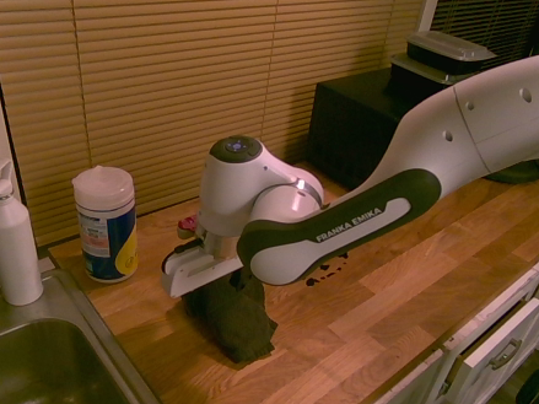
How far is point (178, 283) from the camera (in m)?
0.748
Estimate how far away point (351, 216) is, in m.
0.558
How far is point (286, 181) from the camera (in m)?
0.664
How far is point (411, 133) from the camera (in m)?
0.552
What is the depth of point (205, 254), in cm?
74.8
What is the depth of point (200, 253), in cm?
74.6
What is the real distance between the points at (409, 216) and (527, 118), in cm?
15.2
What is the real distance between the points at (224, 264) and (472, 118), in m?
0.429
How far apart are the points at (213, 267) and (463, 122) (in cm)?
42.3
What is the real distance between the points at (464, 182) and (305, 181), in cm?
20.5
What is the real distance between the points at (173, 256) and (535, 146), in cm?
48.0
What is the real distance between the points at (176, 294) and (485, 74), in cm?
51.6
